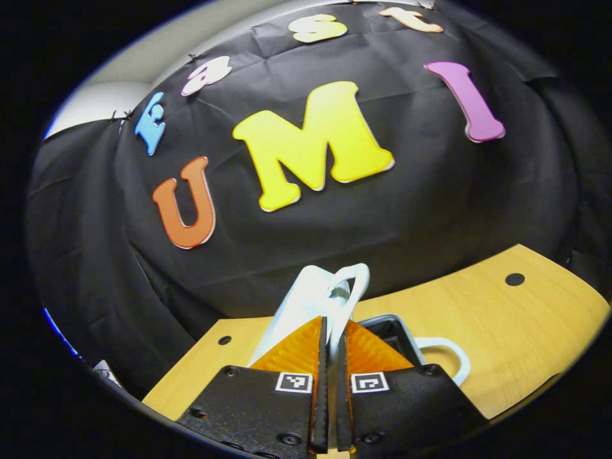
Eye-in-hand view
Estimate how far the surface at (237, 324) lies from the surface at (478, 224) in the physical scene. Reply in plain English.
The distance of the surface at (478, 224) from the surface at (237, 324) is about 81.7 centimeters.
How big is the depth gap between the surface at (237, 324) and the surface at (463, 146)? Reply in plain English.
The depth gap between the surface at (463, 146) and the farther surface at (237, 324) is 26.3 centimeters.
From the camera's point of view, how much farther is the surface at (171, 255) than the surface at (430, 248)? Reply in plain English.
Compared with the surface at (430, 248), the surface at (171, 255) is farther from the lens by 20.9 centimeters.
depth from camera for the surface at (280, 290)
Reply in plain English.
From the lens, the surface at (280, 290) is about 56.0 centimeters away.
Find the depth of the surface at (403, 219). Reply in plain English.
The surface at (403, 219) is at a depth of 42.6 centimeters.
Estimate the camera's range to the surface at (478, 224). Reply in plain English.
The z-distance from the camera to the surface at (478, 224) is 38.3 centimeters.
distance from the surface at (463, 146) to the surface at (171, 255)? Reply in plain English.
A straight line from the surface at (463, 146) to the surface at (171, 255) would be 99.2 centimeters long.
